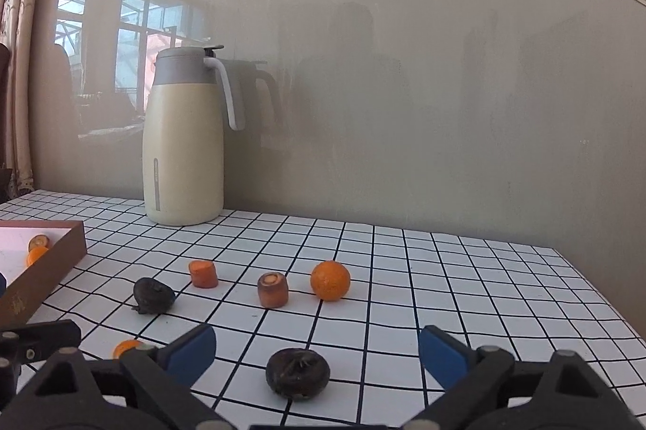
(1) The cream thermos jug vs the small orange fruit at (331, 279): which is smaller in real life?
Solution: small orange fruit
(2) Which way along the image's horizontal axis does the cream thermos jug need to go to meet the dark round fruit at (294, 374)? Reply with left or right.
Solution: right
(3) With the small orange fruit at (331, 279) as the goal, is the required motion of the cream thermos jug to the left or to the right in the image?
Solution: right
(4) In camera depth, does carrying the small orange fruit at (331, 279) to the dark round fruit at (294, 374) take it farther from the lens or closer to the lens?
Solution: closer
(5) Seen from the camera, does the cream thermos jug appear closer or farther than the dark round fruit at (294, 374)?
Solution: farther
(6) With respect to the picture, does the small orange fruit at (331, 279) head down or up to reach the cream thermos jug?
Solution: up
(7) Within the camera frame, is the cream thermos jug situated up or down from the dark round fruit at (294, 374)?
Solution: up
